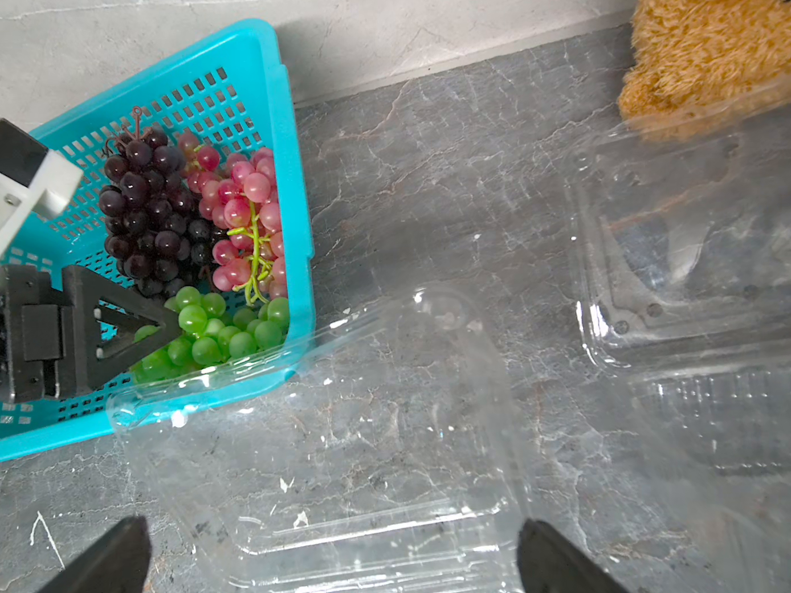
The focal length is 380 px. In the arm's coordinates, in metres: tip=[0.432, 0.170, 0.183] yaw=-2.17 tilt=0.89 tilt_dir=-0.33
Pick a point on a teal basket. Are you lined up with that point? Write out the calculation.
Teal basket: pixel (216, 91)
Spot straight below the gripper: (425, 505)
Offset right in the picture ≈ -0.134 m
Offset up in the picture ≈ 0.286 m
Picture right, in the arm's axes = (cos(yaw), sin(yaw)) = (cos(-2.17), sin(-2.17)) = (-0.564, -0.826)
Picture up, in the arm's axes = (-sin(yaw), cos(yaw)) = (0.826, -0.564)
Move = offset right × picture right + offset up × picture up = -0.134 × (-0.564, -0.826) + 0.286 × (0.826, -0.564) = (0.312, -0.051) m
Goal = tip + move = (0.432, 0.170) + (0.312, -0.051) = (0.744, 0.119) m
Length of the move = √(0.312² + (-0.051)²) = 0.316 m
Lined up (within 0.02 m)? 0.316 ≥ 0.02, so no
